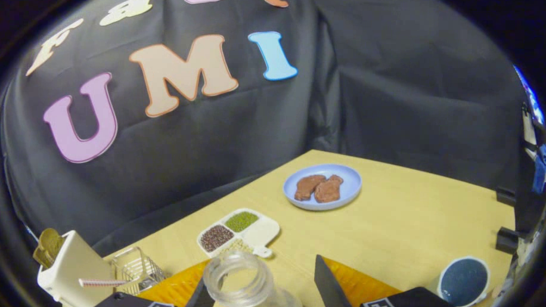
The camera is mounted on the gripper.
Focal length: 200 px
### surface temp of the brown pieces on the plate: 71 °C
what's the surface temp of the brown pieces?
71 °C

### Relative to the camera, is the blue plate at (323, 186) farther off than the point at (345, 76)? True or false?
false

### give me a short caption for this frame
Tabletop with food items and gripper

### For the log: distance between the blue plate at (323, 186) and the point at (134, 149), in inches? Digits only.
22.4

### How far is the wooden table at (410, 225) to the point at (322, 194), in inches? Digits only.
8.6

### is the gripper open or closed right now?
The gripper is open, with a wide gap between its two fingers.

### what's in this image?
A wrist-camera view of a light wood-coloured table with a blue plate holding two brown pieces that look like meat, a white divided dish, a clear jar, a dark blue cup and a white utensil holder, in front of a black cloth with colourful letters.

